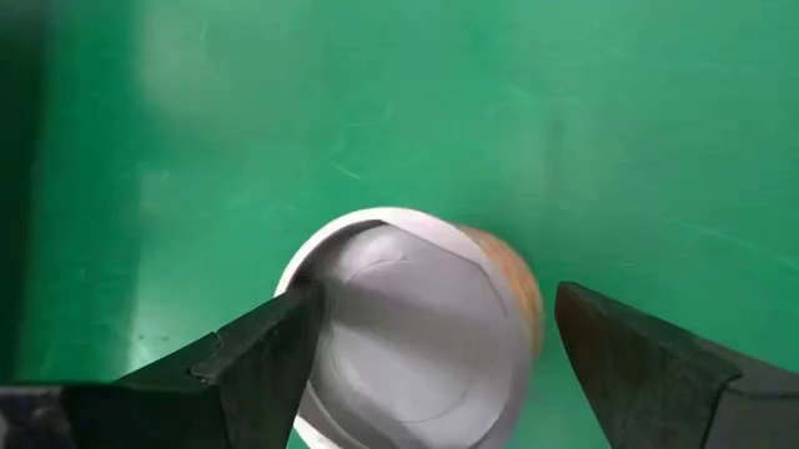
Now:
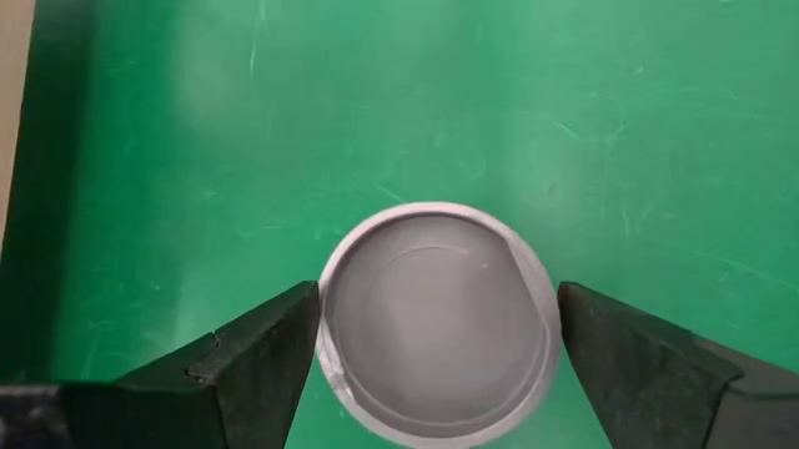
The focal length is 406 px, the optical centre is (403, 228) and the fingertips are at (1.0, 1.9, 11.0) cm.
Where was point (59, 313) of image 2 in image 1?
[20, 302]
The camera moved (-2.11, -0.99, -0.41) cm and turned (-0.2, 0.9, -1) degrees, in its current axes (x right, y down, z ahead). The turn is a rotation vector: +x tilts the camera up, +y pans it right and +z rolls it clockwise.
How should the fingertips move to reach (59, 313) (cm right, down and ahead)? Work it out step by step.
Match in image 1: (20, 302)
Lens distortion: small
Corrected for the turn = (20, 302) rotated by (0.2, -0.9, 1) degrees = (7, 295)
Parallax in x = 7 - 59 = -52 px
Pixels from centre = 7 - 403 = -396 px
Depth = (focal length * move right - pixels from centre * move ahead) / parallax = (406 * (-2.11) - (-396) * (-0.41)) / (-52) = (-856.66 - 162.36) / (-52) = -1019.02 / (-52) = 19.6 cm
Right of the camera: about -16.9 cm
Down from the camera: about 4.2 cm
Offset = (right, down, depth) - fingertips = (-16.9, 4.2, 19.6) - (1.0, 1.9, 11.0) = (-17.9, 2.3, 8.6) cm
Is that point where the fingertips would close? no
